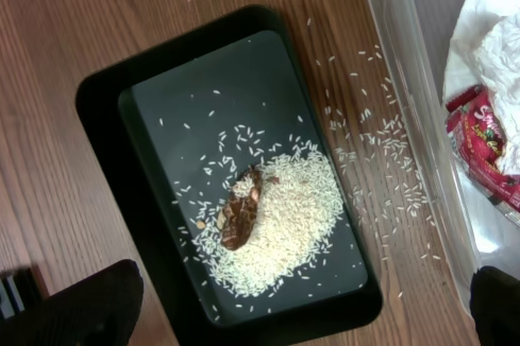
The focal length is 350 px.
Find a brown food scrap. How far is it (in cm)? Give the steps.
Position in the image: (239, 211)
Opposite edges: (225, 205), (257, 211)
Apparent span = sqrt((257 - 225)^2 + (211 - 205)^2) = 33 px
True span ≈ 2.7 cm
Depth = focal length * true span / apparent span = 350 * 2.7 / 33 = 28.6 cm
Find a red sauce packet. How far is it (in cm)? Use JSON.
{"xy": [473, 128], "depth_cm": 26.2}
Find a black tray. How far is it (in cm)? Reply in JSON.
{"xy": [156, 87], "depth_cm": 30.8}
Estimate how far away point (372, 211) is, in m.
0.308
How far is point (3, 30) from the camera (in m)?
0.317
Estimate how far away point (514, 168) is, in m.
0.258
